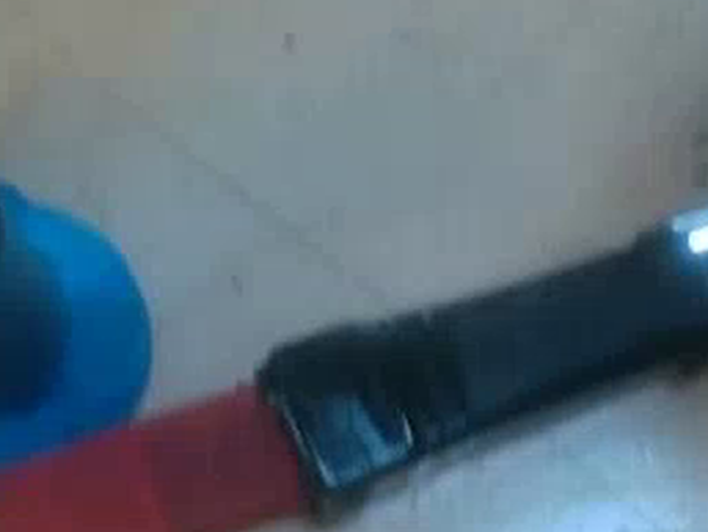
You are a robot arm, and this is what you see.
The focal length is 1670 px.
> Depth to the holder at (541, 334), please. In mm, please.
It's 259 millimeters away.
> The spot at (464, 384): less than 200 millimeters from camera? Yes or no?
No.
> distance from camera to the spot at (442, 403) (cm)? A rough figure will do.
25 centimeters, roughly.
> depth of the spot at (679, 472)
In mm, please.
279 millimeters.
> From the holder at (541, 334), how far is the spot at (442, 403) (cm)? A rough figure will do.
Somewhere around 2 centimeters.
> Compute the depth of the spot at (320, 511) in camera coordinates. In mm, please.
Roughly 276 millimeters from the viewpoint.
